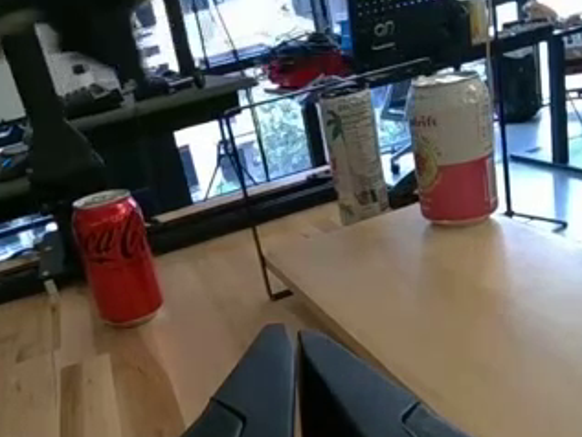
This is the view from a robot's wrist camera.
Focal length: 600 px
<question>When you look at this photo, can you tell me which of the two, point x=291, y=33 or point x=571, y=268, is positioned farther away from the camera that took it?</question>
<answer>point x=291, y=33</answer>
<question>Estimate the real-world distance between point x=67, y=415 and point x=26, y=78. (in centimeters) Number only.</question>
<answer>38.2</answer>
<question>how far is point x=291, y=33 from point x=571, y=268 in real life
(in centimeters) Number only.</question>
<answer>319.2</answer>
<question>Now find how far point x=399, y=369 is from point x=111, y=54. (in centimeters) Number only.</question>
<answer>27.0</answer>
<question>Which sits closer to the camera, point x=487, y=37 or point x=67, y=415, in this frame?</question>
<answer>point x=67, y=415</answer>
